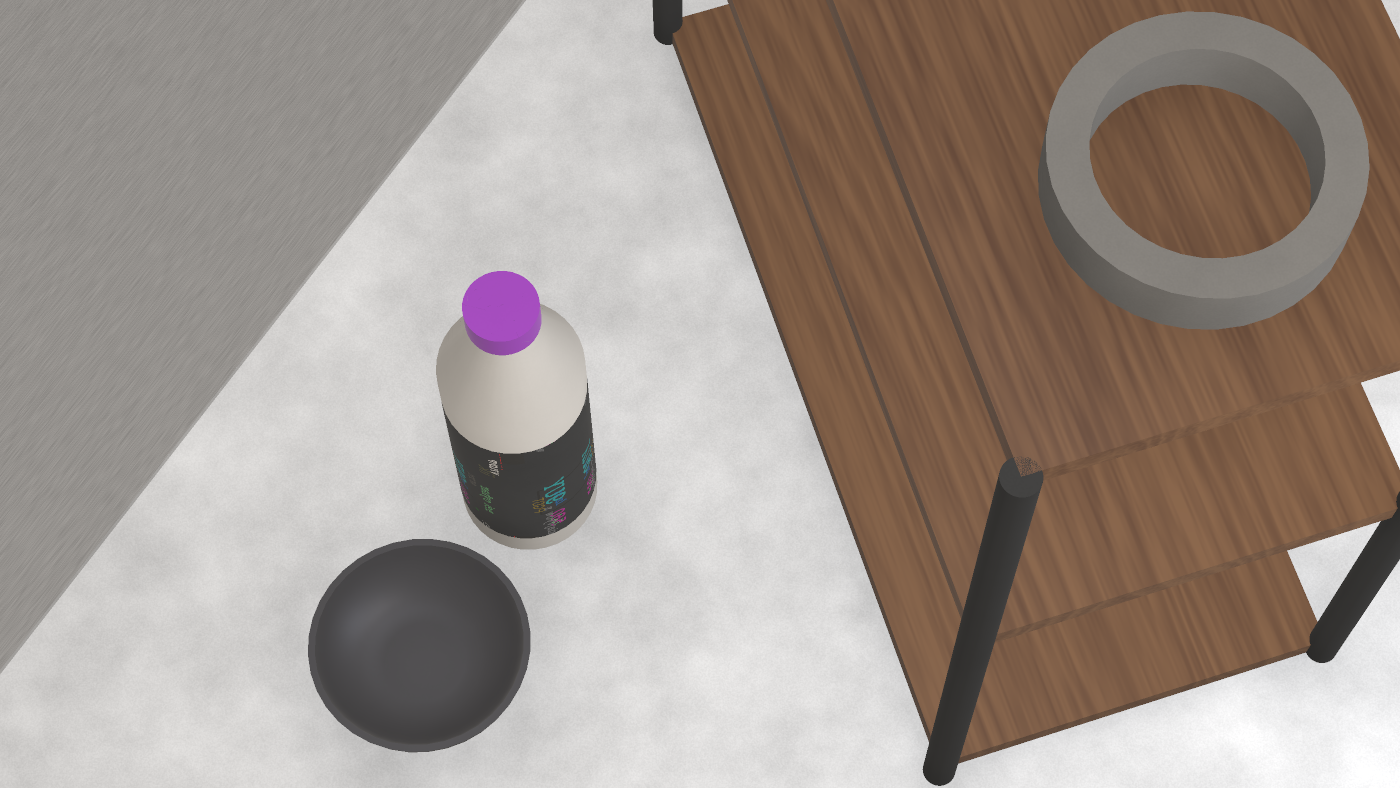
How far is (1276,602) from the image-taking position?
4.082 ft

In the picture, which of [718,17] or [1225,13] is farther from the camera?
[718,17]

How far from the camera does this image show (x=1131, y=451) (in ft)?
3.01

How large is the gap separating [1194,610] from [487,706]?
0.31 m

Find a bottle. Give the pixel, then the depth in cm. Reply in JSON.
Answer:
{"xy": [518, 414], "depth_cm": 113.3}

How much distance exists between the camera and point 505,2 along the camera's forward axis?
2.15m

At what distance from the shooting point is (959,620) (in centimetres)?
124.1

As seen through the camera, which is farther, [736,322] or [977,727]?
[736,322]

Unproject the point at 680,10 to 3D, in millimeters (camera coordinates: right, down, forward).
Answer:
(-9, -180, 1341)

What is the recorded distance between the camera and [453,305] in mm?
1312

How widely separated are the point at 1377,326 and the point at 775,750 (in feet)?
1.31

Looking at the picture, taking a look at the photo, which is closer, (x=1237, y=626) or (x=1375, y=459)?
(x=1375, y=459)

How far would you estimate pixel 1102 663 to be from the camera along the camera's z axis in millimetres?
1234

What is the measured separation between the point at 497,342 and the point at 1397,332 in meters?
0.35

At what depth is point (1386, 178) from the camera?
3.099ft

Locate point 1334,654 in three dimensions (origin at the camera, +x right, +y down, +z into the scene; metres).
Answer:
(0.274, 0.113, 1.236)

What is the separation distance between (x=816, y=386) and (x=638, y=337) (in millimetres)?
86

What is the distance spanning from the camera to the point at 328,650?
4.033 feet
